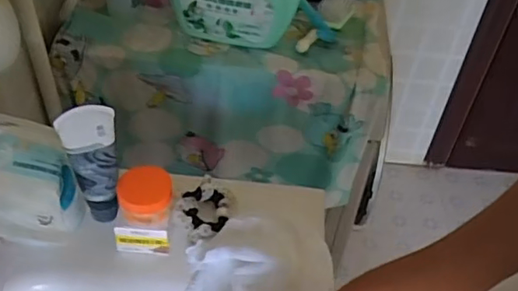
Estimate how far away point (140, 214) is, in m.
0.60
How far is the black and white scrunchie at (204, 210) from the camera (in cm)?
66.8
